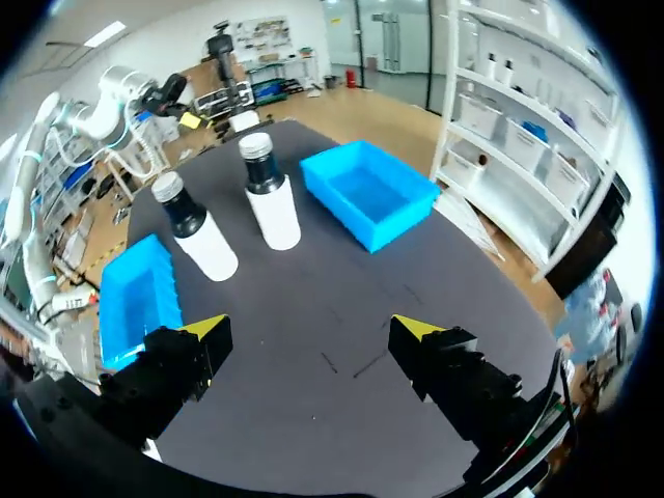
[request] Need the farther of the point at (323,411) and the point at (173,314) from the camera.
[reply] The point at (173,314) lies farther out.
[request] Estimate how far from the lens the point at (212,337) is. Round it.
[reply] About 8 cm.
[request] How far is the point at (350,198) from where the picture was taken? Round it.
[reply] I'd say 44 cm.
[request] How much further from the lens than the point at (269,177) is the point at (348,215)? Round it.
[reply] 9 cm more distance.
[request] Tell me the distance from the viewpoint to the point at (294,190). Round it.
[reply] It's about 49 cm away.
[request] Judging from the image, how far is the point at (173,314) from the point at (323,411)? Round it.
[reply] ~26 cm
